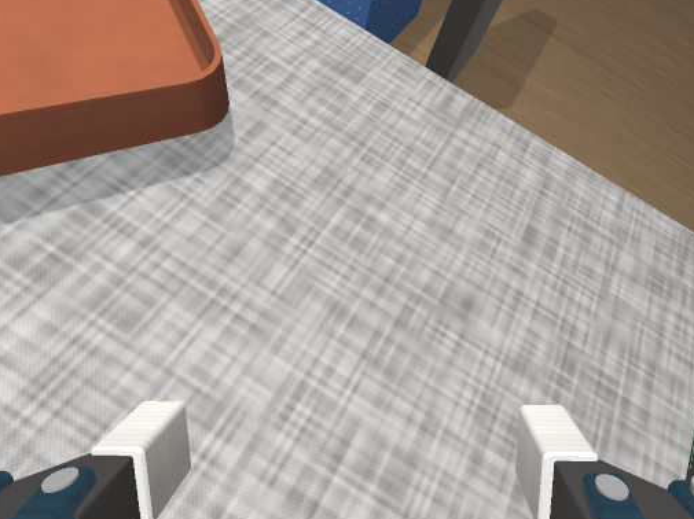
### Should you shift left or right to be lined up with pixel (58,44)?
left

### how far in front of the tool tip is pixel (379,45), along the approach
around 16.1 cm

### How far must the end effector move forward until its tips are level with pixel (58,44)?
around 9.8 cm

